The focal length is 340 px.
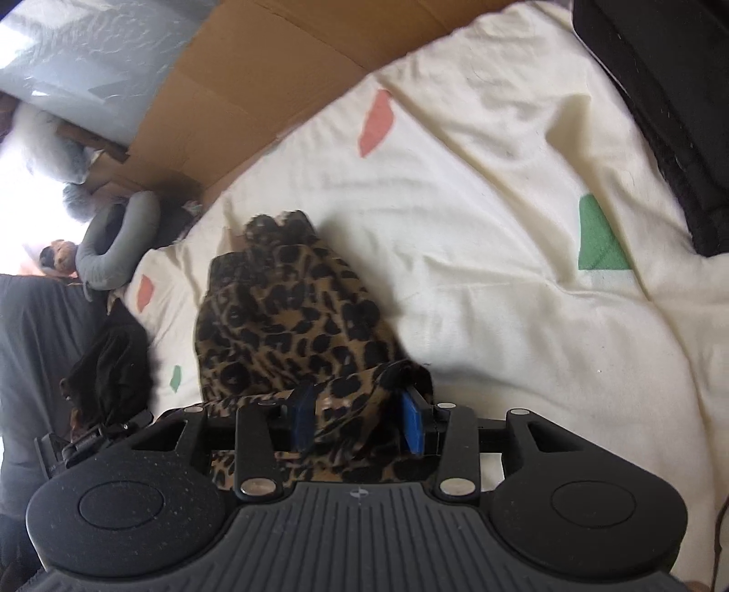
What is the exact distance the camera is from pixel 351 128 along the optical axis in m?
0.32

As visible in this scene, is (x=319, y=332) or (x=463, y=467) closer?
(x=463, y=467)

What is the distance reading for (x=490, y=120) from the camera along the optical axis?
0.20 metres

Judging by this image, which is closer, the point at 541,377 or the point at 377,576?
the point at 377,576

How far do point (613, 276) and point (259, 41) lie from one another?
0.42 meters

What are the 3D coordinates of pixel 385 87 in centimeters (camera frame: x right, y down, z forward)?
(2.4, -21.9, 28.4)

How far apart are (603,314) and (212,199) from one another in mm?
695

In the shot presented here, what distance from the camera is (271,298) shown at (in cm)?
27.0

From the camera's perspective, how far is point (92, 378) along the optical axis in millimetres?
491

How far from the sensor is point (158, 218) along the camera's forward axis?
2.065 feet

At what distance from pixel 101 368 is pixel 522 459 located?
0.66 metres

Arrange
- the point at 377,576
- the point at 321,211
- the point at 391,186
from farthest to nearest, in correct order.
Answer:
the point at 321,211
the point at 391,186
the point at 377,576

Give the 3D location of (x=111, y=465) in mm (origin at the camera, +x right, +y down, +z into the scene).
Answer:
(-53, 33, 51)

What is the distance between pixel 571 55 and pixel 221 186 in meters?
0.64

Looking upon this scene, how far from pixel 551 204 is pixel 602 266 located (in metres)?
0.04

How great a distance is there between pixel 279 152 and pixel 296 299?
0.888 feet

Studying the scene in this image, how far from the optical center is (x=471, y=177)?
19.0 centimetres

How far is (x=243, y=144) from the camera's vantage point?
522 millimetres

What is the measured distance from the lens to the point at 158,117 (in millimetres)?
444

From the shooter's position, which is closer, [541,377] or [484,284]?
[541,377]

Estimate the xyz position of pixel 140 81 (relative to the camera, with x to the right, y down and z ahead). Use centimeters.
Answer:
(-37.8, -38.7, 38.5)

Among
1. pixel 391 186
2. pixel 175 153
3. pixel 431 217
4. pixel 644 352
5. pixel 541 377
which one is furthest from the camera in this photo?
pixel 175 153

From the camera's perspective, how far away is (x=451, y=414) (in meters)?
0.09
